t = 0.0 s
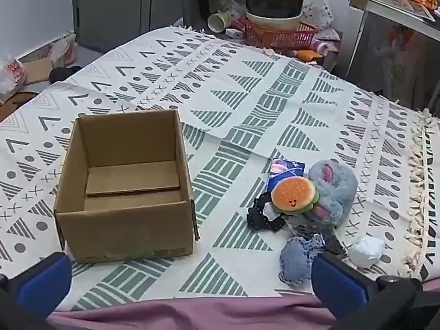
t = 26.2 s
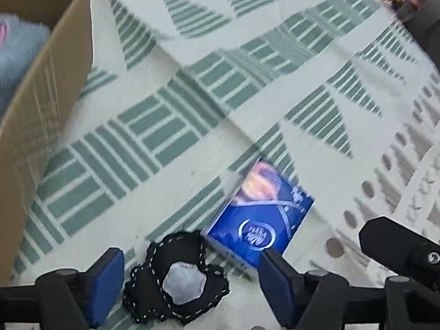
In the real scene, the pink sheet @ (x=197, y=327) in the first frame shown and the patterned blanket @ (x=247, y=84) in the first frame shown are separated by 22.1 in, point to point.
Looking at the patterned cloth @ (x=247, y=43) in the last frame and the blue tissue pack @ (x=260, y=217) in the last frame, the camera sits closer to the blue tissue pack.
